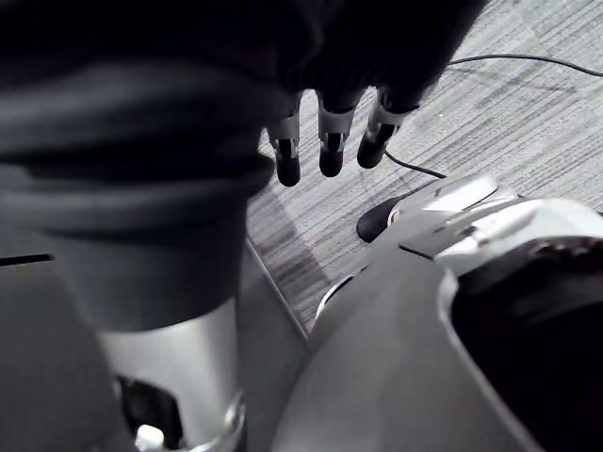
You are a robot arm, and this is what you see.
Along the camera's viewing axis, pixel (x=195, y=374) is 7.2 cm out.
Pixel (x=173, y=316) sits 6.3 cm from the camera.
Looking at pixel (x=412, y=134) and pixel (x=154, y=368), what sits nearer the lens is pixel (x=154, y=368).
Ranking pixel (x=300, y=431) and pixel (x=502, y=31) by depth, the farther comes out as pixel (x=502, y=31).
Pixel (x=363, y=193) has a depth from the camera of 59.4 cm.
